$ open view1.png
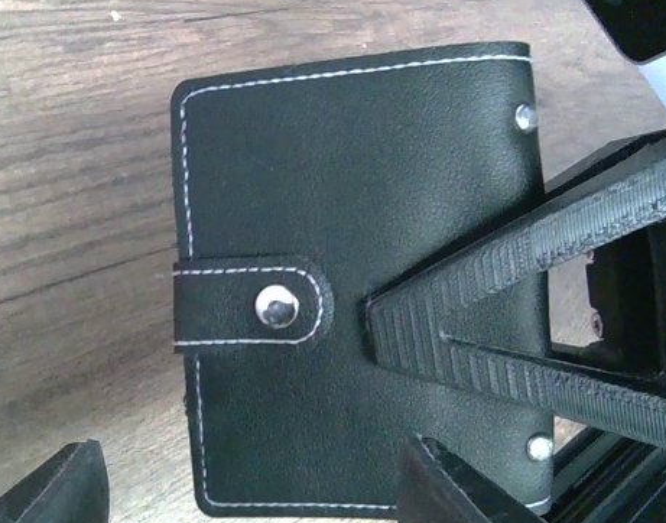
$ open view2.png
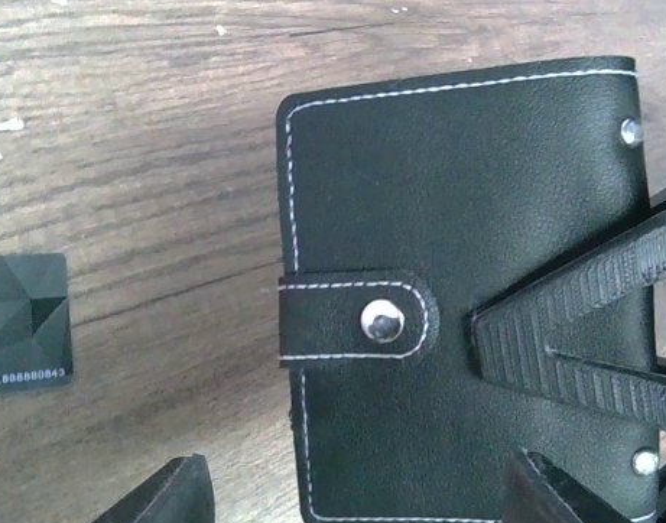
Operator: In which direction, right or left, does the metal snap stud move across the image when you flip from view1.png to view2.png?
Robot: right
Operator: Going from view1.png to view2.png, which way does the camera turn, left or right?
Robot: left
